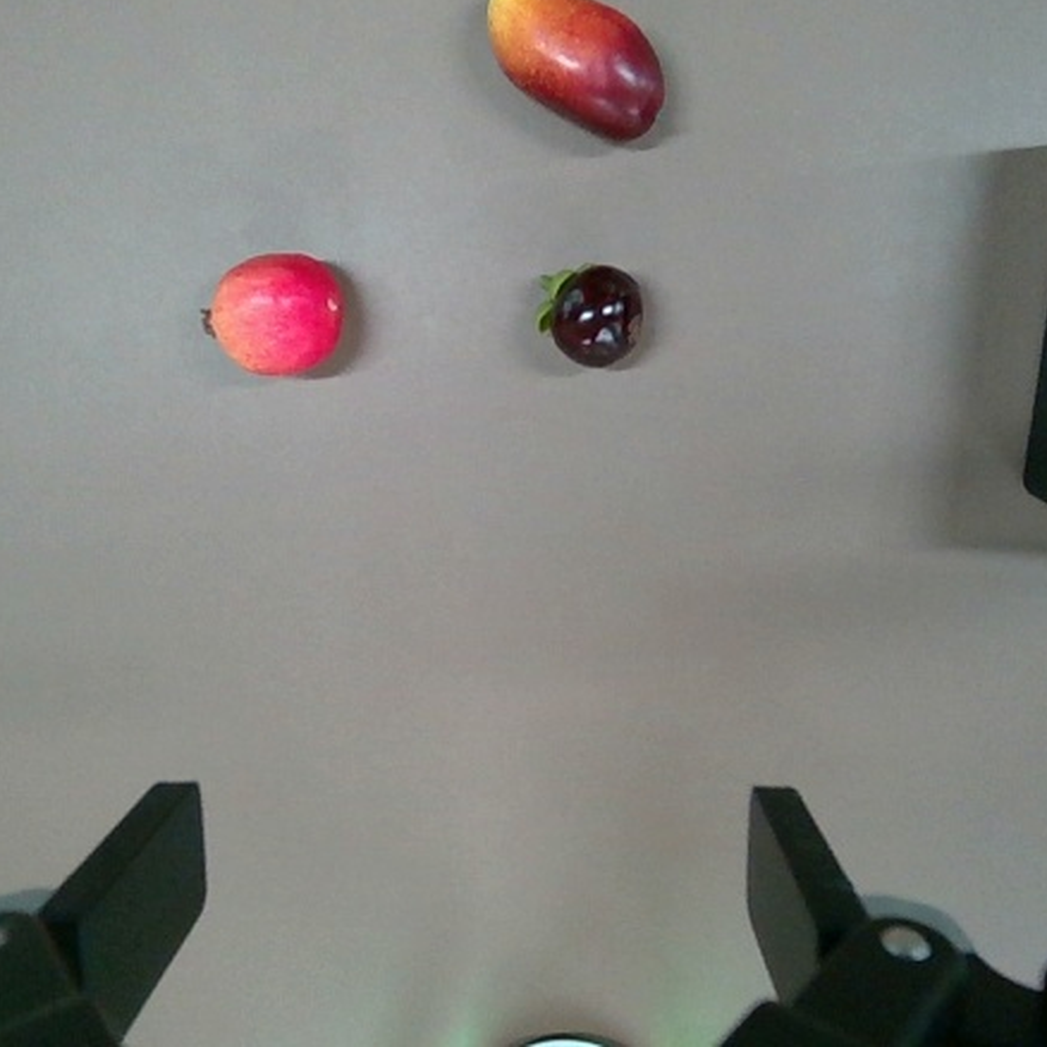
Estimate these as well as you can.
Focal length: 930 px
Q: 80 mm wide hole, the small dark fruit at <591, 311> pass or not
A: Yes
